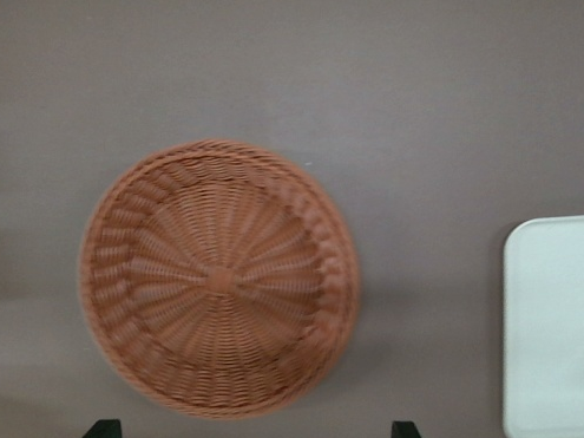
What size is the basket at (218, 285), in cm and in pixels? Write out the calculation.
True size ~ 28.9 cm
Edge pixels: (80, 279), (358, 279)
Apparent size = 358 - 80 = 278 px
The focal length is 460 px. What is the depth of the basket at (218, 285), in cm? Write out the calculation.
Depth = focal length * true size / apparent size = 460 * 28.9 / 278 = 47.8 cm
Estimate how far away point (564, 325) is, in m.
0.511
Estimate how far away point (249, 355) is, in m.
0.526
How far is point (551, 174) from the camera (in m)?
0.489
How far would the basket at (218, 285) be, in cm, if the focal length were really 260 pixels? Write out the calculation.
Depth = focal length * true size / apparent size = 260 * 28.9 / 278 = 27.0 cm
